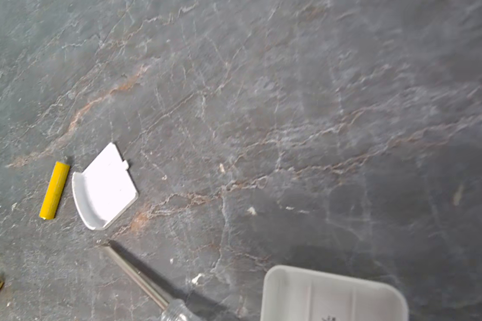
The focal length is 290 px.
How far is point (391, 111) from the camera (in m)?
0.131
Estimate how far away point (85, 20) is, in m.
0.263
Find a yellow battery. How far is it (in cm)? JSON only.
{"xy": [54, 190], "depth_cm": 22.7}
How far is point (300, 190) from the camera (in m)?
0.143
